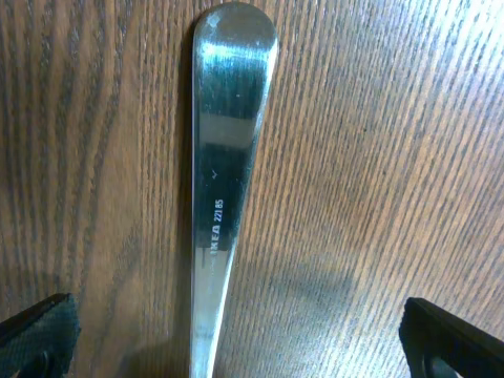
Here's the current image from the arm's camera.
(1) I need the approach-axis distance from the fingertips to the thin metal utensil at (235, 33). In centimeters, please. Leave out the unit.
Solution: 1.4
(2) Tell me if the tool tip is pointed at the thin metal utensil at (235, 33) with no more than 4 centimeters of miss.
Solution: no
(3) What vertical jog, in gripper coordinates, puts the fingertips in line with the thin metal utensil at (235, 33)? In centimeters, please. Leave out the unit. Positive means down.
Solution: -7.1
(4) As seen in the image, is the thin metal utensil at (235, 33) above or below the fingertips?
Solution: above
